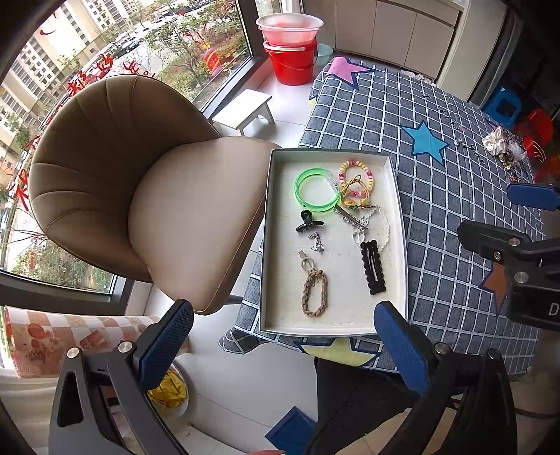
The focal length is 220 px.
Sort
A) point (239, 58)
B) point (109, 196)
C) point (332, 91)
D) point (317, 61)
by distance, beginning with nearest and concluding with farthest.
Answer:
1. point (332, 91)
2. point (109, 196)
3. point (239, 58)
4. point (317, 61)

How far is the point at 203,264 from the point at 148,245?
0.633ft

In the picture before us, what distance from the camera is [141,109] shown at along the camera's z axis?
0.424 m

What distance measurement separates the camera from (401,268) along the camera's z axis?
29.0 cm

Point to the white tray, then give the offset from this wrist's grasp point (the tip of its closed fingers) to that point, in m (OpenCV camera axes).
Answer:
[276, 245], offset (-0.009, -0.025, 0.207)

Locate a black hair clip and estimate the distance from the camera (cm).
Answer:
(373,267), 30.7 cm

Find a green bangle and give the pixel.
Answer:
[315, 190]

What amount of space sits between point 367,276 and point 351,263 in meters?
0.033

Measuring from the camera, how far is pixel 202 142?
58.1 cm

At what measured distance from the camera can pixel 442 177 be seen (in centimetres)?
33.9

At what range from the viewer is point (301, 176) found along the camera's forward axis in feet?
1.158

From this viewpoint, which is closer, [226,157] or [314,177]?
[314,177]

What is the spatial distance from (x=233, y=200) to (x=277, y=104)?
1.024 m

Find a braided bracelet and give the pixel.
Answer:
[315, 292]

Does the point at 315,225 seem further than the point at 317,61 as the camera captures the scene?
No

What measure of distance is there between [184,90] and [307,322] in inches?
45.18

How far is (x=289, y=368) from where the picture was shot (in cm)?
78.7

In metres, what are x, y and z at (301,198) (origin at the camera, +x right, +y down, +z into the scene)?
(0.032, -0.067, 0.352)

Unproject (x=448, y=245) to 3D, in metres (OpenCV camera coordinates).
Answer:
(0.298, 0.011, 0.304)

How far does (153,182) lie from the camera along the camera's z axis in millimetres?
563

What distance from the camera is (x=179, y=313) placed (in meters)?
0.092
